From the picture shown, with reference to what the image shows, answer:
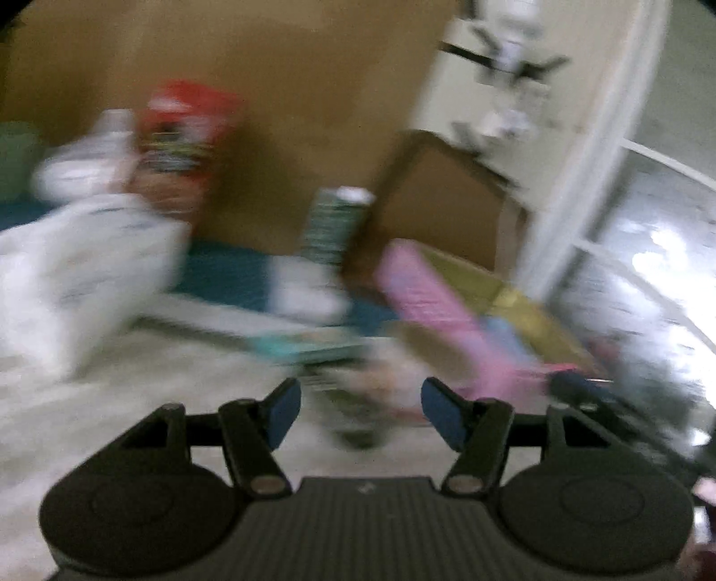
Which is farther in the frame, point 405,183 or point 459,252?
point 459,252

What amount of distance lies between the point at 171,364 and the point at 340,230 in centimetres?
30.3

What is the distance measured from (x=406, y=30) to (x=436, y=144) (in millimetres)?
197

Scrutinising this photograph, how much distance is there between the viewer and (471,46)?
404mm

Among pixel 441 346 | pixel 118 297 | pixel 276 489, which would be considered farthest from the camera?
pixel 441 346

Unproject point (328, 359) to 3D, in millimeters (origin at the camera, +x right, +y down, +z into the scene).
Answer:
(-32, 45, 279)

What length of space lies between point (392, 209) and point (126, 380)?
446 mm

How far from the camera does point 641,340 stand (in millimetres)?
467

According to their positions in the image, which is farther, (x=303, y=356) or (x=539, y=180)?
(x=539, y=180)

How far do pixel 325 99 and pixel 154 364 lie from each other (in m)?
0.39

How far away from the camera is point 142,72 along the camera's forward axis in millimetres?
278

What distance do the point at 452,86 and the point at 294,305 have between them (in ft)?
1.41

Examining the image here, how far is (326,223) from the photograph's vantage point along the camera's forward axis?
0.44m

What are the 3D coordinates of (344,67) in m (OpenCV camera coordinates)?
(-0.030, -0.330, 0.372)

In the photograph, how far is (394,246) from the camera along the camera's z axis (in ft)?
1.65

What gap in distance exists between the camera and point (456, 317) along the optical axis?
355 mm

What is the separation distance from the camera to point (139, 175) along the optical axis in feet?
0.90

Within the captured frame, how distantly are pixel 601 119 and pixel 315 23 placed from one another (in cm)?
63.0

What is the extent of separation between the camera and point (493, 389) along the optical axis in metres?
0.30

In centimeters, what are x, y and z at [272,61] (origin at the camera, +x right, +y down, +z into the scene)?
(-12.3, -32.4, 33.7)

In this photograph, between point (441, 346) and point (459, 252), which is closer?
point (441, 346)

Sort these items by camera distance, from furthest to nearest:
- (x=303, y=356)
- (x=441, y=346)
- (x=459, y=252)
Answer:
1. (x=459, y=252)
2. (x=441, y=346)
3. (x=303, y=356)

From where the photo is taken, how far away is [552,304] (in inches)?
26.18
